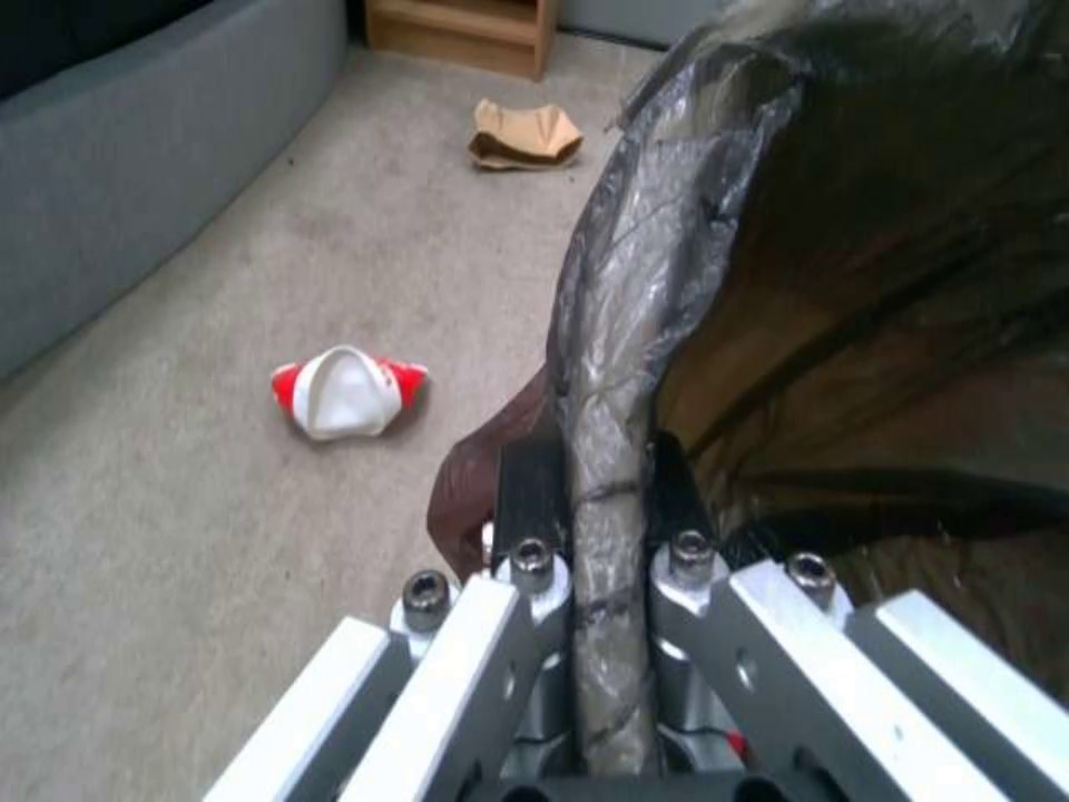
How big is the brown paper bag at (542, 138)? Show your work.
True span ~ 18.9 cm
Edges: (475, 133), (581, 141)
Span in pixels = sqrt((581 - 475)**2 + (141 - 133)**2) = 106 px
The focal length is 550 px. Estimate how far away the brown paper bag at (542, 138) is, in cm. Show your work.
Distance = focal length * true span / span in pixels = 550 * 18.9 / 106 = 98.1 cm
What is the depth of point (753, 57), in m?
0.118
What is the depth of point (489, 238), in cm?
82.0
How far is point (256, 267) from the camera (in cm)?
71.2
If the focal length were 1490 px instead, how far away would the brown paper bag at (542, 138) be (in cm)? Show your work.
Distance = focal length * true span / span in pixels = 1490 * 18.9 / 106 = 265.7 cm
